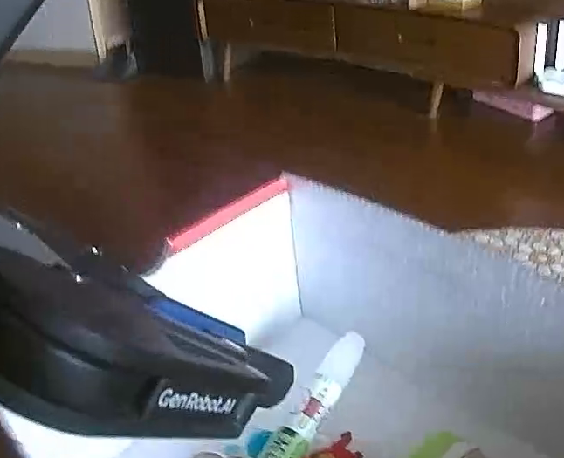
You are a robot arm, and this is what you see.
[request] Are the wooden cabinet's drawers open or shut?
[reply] shut
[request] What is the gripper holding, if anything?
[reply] nothing that can be seen
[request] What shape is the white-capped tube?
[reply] It is long and cylindrical, with a rounded cap.
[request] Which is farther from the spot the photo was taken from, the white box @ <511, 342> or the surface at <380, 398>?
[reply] the surface at <380, 398>
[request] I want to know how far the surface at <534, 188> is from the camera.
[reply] 151.8 cm
